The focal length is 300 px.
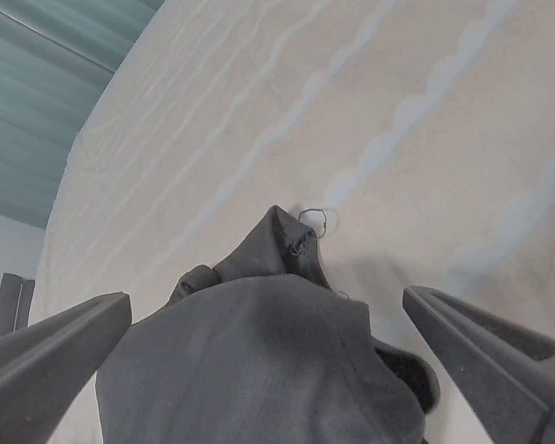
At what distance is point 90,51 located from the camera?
48.34 inches

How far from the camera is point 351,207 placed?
0.535 ft

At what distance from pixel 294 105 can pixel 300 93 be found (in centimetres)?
1.1

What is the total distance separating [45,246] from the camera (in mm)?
912

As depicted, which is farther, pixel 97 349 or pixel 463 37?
pixel 463 37

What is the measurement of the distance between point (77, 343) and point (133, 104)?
0.659 meters

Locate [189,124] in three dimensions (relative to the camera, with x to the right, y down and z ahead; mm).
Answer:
(-108, -116, 337)

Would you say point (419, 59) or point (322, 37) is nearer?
point (419, 59)

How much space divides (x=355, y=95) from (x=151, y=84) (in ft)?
1.671

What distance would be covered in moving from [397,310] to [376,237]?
0.036 metres

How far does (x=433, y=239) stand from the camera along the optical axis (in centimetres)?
12.9

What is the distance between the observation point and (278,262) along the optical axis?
0.167 m

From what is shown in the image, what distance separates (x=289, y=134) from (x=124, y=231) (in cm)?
30.1

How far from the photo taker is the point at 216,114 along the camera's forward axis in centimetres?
29.6

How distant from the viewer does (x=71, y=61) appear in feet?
4.021

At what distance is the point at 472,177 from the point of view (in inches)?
4.76

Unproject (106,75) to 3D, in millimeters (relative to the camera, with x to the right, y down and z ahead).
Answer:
(-976, -787, 1367)

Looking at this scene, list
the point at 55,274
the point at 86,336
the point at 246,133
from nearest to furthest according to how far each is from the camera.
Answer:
the point at 86,336
the point at 246,133
the point at 55,274

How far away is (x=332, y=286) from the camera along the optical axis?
161mm

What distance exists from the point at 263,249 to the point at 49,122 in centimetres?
199.8

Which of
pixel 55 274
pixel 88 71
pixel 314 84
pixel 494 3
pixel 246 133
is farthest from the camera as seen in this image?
pixel 88 71

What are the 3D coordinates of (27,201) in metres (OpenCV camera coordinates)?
(-1.941, -0.055, 1.871)
